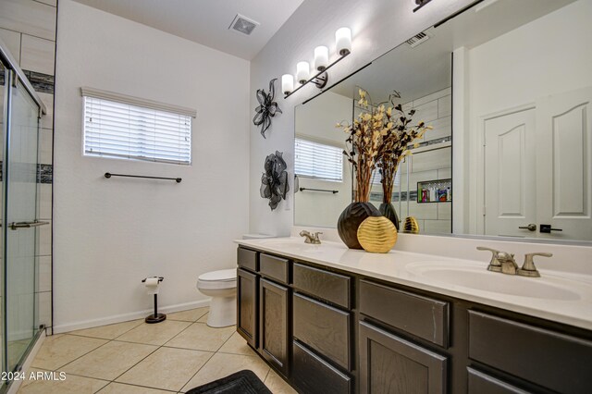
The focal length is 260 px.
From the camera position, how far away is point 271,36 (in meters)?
2.77

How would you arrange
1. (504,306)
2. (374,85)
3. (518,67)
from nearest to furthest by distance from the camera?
(504,306)
(518,67)
(374,85)

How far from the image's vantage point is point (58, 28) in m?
2.24

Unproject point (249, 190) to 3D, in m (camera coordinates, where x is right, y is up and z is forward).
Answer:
(-0.57, 0.08, 3.18)

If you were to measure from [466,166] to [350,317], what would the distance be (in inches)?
34.0

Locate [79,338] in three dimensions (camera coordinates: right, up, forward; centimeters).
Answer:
(-174, -114, 210)

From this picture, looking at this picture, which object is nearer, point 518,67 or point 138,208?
point 518,67

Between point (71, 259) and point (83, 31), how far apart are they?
2013 mm

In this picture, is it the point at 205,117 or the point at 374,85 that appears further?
the point at 205,117

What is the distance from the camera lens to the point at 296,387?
4.49 feet

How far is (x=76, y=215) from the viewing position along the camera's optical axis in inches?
89.9

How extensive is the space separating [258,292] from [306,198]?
896 mm

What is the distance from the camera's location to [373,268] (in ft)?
3.31

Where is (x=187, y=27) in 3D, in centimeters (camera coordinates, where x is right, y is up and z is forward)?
(-109, 170, 263)

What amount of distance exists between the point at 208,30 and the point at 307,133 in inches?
61.6

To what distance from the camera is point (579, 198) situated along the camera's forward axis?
2.98 ft

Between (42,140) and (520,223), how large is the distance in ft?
10.7

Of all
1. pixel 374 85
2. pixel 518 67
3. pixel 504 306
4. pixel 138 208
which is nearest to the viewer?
pixel 504 306

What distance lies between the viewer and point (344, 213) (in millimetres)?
1611

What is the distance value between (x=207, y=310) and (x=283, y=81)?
2.41 meters

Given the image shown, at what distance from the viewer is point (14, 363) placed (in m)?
1.55

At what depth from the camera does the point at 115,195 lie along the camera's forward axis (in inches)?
96.3

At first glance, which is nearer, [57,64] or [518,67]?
[518,67]
